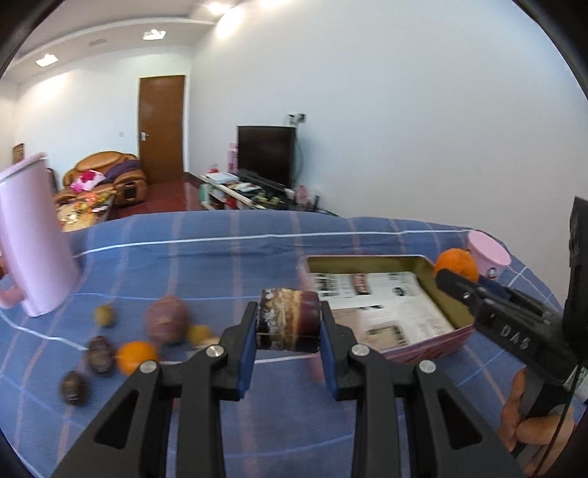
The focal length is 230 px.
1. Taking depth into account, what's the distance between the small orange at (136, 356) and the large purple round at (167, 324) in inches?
1.8
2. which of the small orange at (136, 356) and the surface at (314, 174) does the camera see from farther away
surface at (314, 174)
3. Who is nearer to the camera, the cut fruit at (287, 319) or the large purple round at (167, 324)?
cut fruit
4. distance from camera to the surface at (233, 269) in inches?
11.8
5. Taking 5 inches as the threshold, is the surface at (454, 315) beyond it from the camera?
yes
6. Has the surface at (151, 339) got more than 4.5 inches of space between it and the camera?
yes
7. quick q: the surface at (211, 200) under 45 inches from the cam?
no
